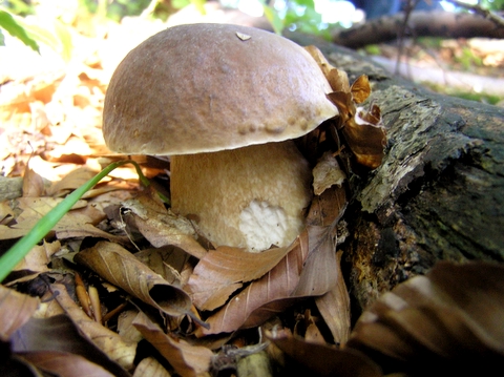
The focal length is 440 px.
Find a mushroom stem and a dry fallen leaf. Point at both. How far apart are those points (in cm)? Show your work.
Mushroom stem: at (244, 193), depth ≈ 21.9 cm
Dry fallen leaf: at (281, 284), depth ≈ 19.1 cm
Difference across the image ≈ 4.3 cm
Depth difference = 21.9 - 19.1 = 2.8 cm
Straight-line distance = √(difference across the image² + depth difference²) = √(4.3² + 2.8²) = 5.1 cm
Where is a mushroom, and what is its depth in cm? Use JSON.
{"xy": [223, 127], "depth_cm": 17.8}
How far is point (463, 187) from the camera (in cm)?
17.2
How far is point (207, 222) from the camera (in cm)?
21.9
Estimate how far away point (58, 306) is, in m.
0.178
